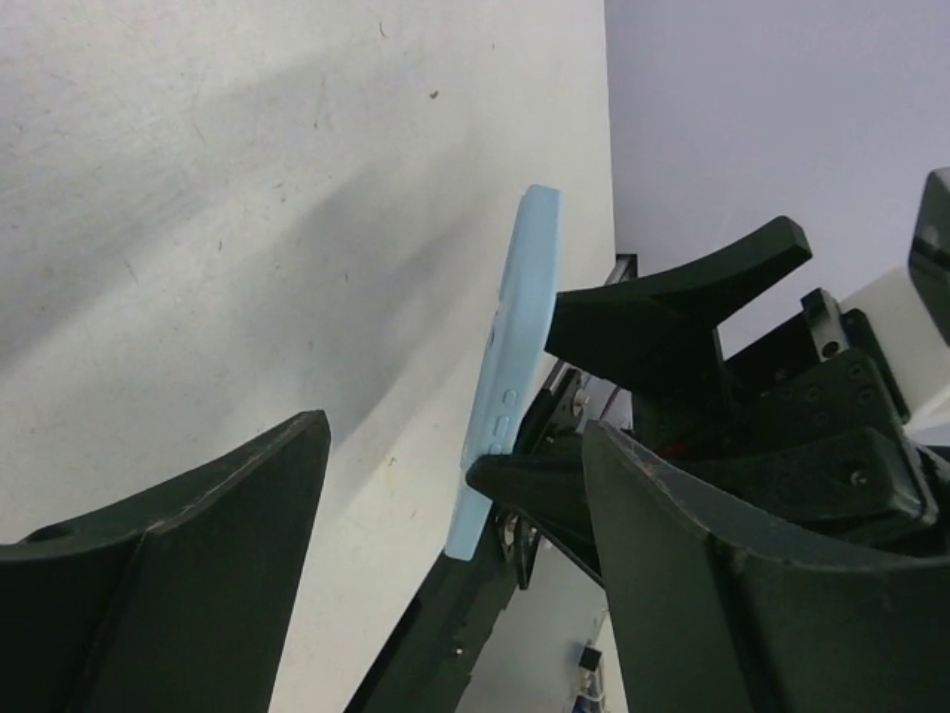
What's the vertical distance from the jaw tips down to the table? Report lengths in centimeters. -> roughly 11.9 cm
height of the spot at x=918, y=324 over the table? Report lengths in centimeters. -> roughly 22.5 cm
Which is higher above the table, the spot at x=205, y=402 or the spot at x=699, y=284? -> the spot at x=699, y=284
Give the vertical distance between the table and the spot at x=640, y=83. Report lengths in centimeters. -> roughly 1.9 cm
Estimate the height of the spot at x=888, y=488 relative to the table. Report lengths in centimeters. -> roughly 21.8 cm
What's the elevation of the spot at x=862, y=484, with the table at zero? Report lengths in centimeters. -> roughly 21.3 cm
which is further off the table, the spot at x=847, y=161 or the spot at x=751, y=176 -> the spot at x=847, y=161
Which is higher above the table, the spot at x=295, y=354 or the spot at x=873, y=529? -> the spot at x=873, y=529
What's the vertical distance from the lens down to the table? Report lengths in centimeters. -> roughly 19.0 cm
